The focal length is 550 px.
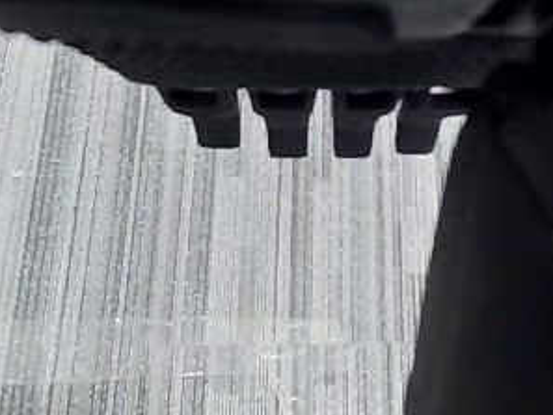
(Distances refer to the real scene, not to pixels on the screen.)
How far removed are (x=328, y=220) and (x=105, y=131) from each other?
27.5cm

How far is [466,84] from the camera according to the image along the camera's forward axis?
0.194 ft

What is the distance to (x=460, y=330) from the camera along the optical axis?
0.056 metres

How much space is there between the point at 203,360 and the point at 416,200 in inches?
12.45

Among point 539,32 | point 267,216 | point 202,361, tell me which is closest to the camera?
point 539,32

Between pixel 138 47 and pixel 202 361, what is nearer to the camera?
pixel 138 47

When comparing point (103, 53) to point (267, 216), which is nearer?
point (103, 53)

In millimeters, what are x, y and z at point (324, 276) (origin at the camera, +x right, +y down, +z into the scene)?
(57, 81, 637)

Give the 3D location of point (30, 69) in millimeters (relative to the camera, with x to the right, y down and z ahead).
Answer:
(-275, -155, 650)

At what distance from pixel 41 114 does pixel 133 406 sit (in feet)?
1.090

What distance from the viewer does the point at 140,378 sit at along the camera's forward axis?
0.585 metres

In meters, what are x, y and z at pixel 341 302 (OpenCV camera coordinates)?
(0.076, 0.111, 0.634)

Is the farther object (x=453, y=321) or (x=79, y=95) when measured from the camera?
(x=79, y=95)

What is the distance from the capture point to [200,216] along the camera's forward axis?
0.634 metres

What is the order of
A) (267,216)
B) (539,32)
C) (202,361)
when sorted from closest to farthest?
(539,32) < (202,361) < (267,216)

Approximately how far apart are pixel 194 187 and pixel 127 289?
13.3 centimetres

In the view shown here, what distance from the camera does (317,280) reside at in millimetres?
636

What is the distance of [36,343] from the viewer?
581mm

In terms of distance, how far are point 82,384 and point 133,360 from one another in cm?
5.2

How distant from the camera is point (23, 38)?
0.659 meters

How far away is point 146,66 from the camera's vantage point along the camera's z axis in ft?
0.209

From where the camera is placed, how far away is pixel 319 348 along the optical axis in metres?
0.617

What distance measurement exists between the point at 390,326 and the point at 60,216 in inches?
15.16
